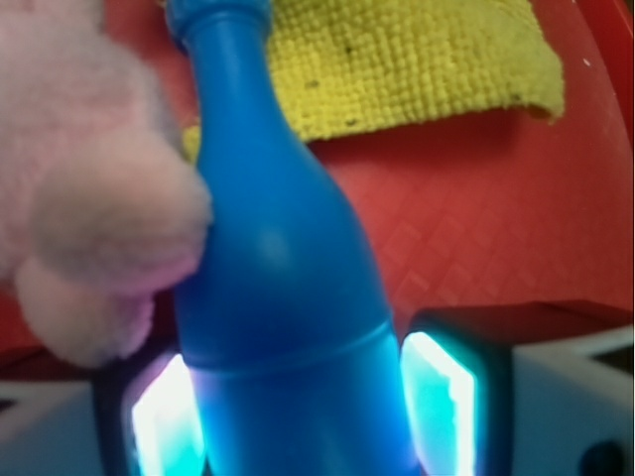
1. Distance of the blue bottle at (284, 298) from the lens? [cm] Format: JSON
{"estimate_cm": 4.2}
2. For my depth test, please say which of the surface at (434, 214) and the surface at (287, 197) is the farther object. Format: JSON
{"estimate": "surface at (434, 214)"}
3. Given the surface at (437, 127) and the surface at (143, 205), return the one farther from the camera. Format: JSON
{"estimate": "surface at (437, 127)"}
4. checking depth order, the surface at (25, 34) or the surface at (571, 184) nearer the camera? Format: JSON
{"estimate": "surface at (25, 34)"}
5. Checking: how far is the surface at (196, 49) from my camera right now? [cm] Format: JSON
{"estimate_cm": 4.5}
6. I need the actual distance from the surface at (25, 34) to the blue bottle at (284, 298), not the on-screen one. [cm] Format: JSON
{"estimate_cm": 4.8}
